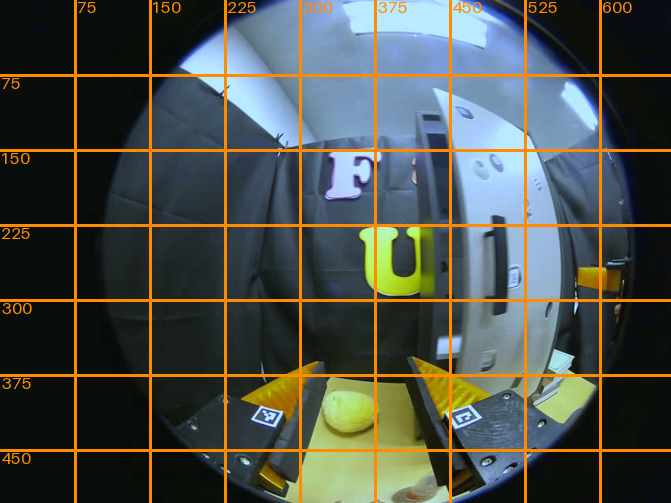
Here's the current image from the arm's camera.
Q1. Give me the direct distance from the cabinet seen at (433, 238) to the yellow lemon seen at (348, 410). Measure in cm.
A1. 57 centimeters.

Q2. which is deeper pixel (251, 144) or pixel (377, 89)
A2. Pixel (377, 89).

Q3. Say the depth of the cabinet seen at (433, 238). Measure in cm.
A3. 43 centimeters.

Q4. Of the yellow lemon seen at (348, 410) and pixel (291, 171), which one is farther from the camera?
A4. Pixel (291, 171).

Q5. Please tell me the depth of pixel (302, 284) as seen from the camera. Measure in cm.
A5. 101 centimeters.

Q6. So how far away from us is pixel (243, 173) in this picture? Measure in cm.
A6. 113 centimeters.

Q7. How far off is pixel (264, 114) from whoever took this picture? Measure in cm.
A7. 194 centimeters.

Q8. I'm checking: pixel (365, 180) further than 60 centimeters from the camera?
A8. Yes.

